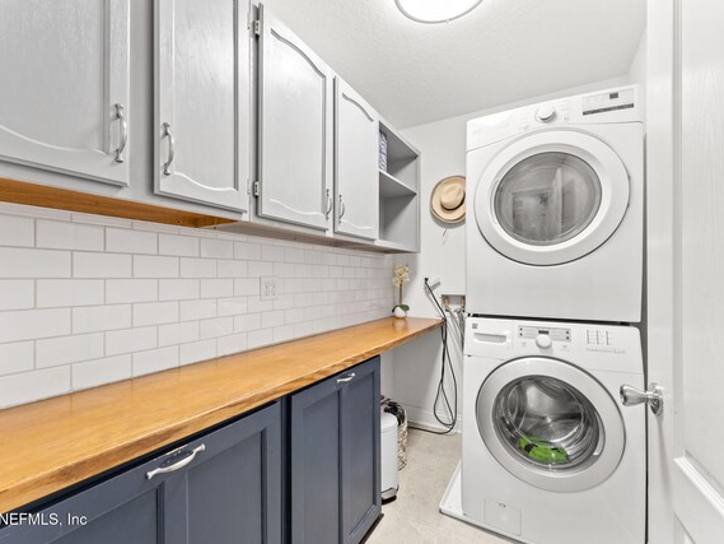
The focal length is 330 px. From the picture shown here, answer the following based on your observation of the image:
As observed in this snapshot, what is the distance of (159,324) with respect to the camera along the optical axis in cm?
119

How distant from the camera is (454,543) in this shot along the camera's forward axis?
62.2 inches

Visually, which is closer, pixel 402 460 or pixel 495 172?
pixel 495 172

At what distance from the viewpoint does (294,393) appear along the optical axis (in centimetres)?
109

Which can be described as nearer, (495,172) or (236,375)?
(236,375)

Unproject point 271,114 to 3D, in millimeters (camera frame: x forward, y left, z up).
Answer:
(1273, 357, 620)

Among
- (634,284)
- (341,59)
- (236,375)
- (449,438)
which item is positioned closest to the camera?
(236,375)

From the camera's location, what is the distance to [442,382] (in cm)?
279

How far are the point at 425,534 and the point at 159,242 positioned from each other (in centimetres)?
182

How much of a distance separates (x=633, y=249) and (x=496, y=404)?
95 centimetres

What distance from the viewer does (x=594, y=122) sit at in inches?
61.9

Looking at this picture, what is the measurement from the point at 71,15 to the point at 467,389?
197 centimetres

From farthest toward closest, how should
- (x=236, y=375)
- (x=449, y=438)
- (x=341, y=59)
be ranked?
(x=449, y=438) > (x=341, y=59) > (x=236, y=375)

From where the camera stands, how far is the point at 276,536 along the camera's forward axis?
102cm

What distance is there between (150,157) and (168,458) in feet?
2.53

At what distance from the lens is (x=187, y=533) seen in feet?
2.51

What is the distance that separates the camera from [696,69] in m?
0.58

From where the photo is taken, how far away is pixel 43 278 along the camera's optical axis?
905mm

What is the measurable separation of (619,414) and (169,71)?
6.83 feet

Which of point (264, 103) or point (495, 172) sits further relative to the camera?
point (495, 172)

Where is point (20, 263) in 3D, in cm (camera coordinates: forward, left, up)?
(87, 93, 2)

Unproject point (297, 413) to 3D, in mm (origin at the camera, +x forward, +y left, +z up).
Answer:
(1084, 218, -471)

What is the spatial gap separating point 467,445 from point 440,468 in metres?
0.65
